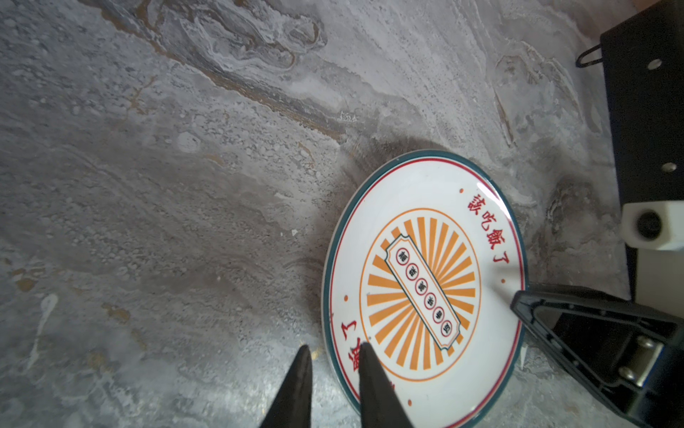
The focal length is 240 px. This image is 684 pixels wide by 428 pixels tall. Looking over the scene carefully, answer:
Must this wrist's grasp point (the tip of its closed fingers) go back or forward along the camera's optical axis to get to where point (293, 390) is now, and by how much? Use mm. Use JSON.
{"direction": "back", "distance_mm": 24}

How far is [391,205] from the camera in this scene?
161 mm

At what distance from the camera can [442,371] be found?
17.4 cm

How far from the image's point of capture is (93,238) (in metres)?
0.11

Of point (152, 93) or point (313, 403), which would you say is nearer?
point (152, 93)

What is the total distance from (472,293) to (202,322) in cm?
18.9

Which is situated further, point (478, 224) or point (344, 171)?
point (478, 224)

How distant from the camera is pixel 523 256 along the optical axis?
0.20 meters

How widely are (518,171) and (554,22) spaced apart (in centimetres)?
18.5

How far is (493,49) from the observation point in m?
0.23

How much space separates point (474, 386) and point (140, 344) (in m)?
0.21

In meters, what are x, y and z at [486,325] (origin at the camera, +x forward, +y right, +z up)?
(0.193, 0.122, -0.078)

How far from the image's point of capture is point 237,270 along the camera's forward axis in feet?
0.43

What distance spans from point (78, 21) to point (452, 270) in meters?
0.25

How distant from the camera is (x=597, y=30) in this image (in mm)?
311

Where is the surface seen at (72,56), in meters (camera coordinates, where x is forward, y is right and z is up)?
(0.108, -0.119, 0.070)

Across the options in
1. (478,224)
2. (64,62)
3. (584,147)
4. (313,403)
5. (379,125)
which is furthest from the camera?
(584,147)

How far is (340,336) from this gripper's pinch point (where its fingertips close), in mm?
45

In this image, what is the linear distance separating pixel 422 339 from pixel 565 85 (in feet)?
1.05

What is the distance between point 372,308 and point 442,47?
205 millimetres

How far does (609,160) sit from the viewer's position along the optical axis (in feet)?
1.00

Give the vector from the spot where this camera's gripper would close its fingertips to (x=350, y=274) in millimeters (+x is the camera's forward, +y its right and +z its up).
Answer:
(53, 10, 20)

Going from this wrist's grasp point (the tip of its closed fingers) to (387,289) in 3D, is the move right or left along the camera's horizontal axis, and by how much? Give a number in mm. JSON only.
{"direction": "right", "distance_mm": 36}

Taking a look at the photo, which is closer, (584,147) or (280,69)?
(280,69)

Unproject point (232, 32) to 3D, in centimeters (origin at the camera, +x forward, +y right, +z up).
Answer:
(13.6, -5.8, 9.9)

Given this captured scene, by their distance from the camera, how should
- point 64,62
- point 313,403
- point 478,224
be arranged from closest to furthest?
point 64,62
point 313,403
point 478,224

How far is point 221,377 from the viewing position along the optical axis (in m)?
0.12
